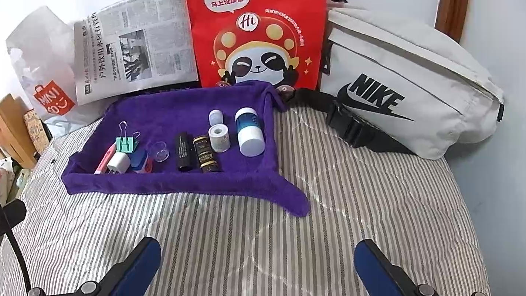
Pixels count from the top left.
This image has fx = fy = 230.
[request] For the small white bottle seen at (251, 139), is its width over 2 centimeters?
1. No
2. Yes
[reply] 2
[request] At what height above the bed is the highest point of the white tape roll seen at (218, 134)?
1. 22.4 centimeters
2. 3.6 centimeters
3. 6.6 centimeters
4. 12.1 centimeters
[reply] 2
